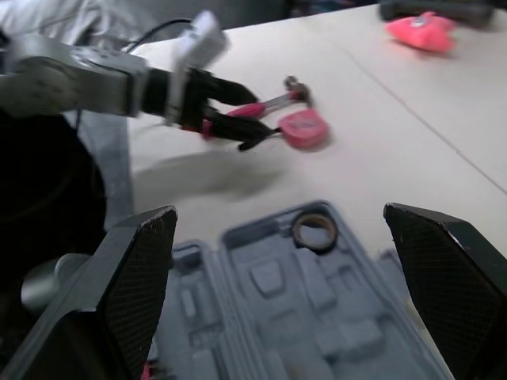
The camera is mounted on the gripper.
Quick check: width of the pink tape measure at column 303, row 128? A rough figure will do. Close to 6 centimeters.
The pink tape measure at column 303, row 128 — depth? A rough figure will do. The pink tape measure at column 303, row 128 sits about 40 centimeters away.
